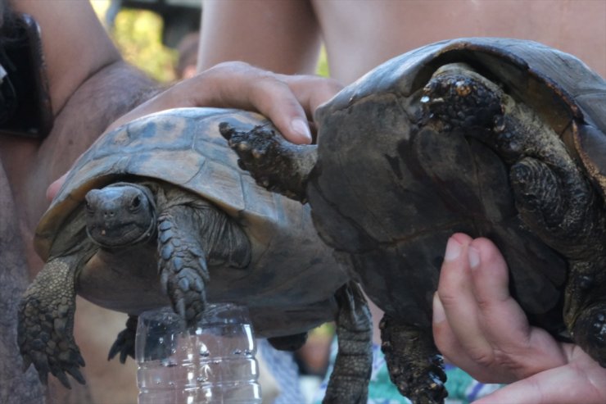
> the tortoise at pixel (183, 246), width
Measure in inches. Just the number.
5.7
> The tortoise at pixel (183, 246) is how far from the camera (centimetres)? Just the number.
75.3
